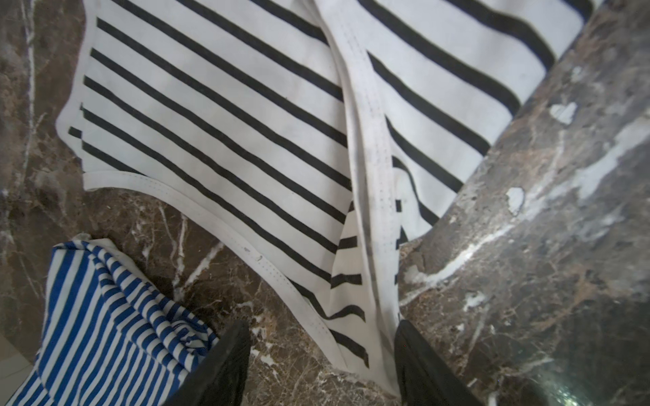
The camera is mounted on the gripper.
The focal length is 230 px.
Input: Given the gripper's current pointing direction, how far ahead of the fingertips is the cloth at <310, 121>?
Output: 7 cm
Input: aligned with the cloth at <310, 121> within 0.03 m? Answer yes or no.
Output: no
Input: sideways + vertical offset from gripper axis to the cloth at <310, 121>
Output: 1 cm left and 7 cm up
